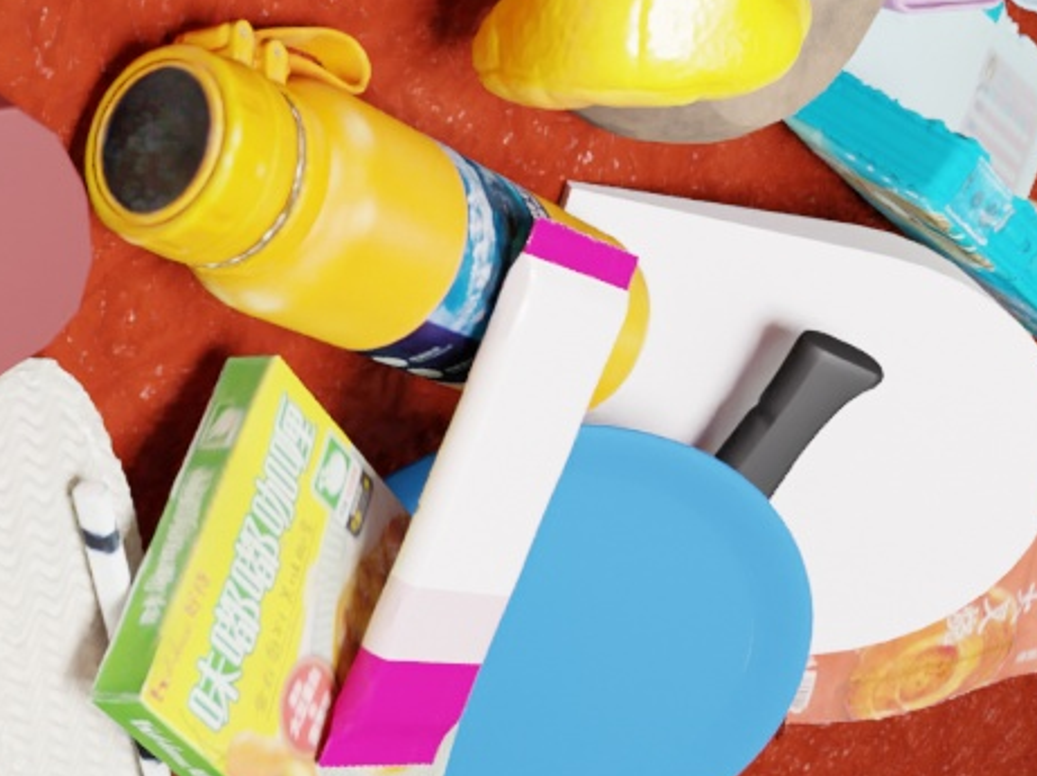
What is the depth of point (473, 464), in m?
0.69
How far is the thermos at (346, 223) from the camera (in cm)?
68.9
